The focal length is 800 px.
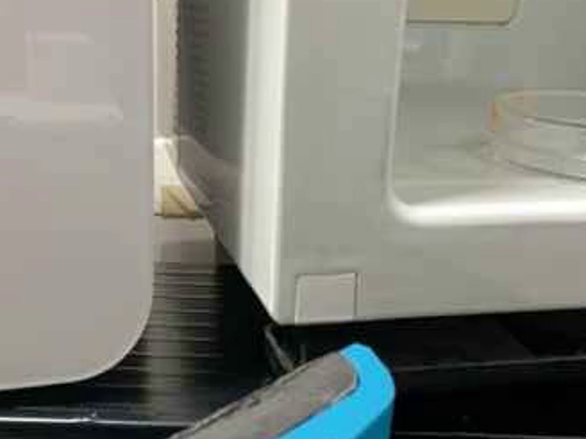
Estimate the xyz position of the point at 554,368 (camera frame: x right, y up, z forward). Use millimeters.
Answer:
(83, -48, 259)

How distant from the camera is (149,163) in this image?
241mm

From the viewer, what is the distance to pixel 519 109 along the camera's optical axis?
0.325 metres

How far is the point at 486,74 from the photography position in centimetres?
54.1

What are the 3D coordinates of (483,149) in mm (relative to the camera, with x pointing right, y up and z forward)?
(80, 30, 349)

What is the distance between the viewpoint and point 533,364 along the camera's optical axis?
257mm

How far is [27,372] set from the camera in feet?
0.826

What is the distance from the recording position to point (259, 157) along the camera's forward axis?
24.8 cm

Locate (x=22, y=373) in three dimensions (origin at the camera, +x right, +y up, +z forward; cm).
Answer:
(-8.7, -4.9, 25.1)

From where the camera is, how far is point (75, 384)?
0.261m

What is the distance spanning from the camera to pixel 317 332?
26.3 centimetres

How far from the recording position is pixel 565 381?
263 mm
